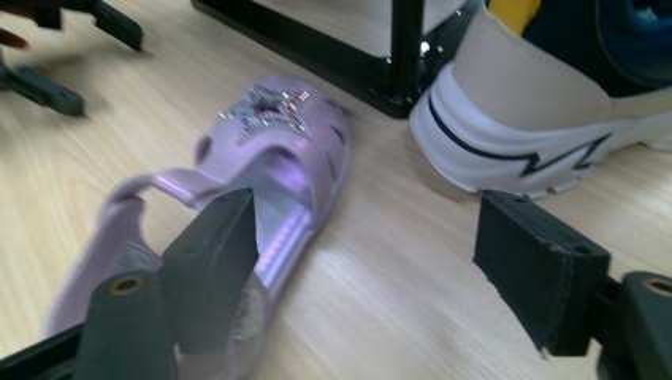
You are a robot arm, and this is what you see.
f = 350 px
Can you tell how far the spot at pixel column 365, row 304 is from the camera?
Approx. 5.9 in
What's the distance between the spot at pixel column 365, row 304 and the spot at pixel column 42, row 241?
Approx. 7.3 in
Compute the depth of the spot at pixel column 42, row 241 in camera coordinates.
Approx. 7.6 in
